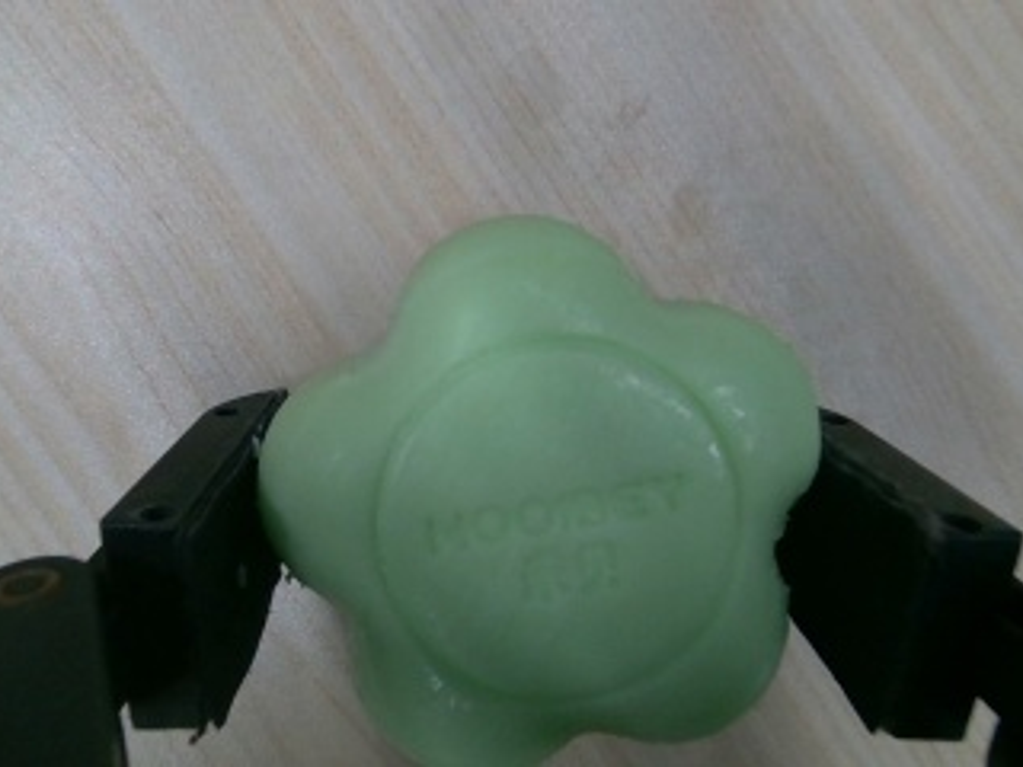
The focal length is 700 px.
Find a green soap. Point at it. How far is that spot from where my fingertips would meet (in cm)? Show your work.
Where the fingertips would meet: pixel (504, 423), depth: about 11.2 cm
Green soap: pixel (538, 471), depth: about 6.1 cm
Ahead = object depth - fingertip depth = 6.1 - 11.2 = -5.1 cm
Right of the fingertips: about -0.1 cm
Down from the fingertips: about 0.1 cm
Distance = sqrt(ahead^2 + right^2 + down^2) = sqrt((-5.1)^2 + (-0.1)^2 + 0.1^2) = 5.1 cm
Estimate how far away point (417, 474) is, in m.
0.061
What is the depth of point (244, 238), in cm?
10.4
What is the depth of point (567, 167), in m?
0.105
